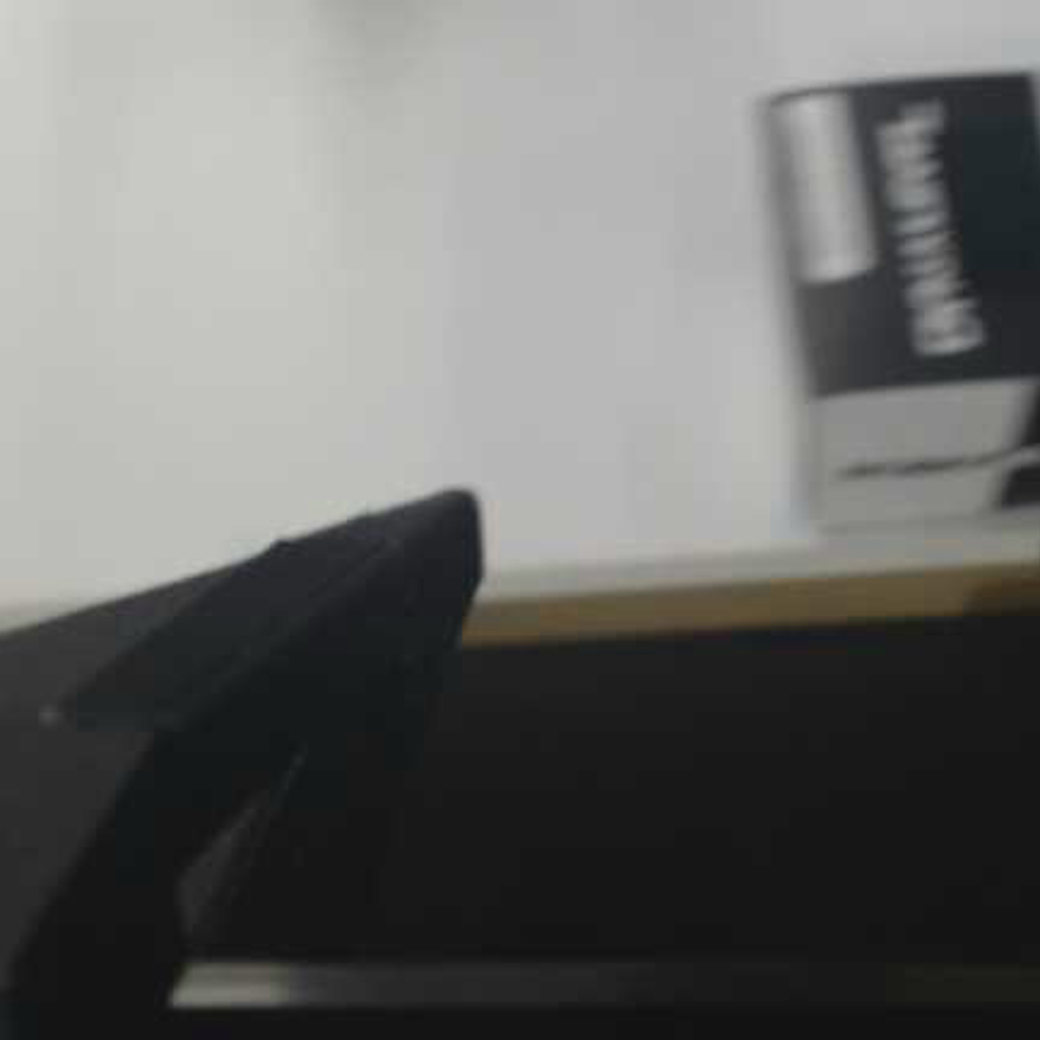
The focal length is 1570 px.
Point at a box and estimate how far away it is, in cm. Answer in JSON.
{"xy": [940, 282], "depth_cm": 24.9}
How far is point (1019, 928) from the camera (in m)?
0.363
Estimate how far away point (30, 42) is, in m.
0.343
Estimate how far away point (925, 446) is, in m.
0.261
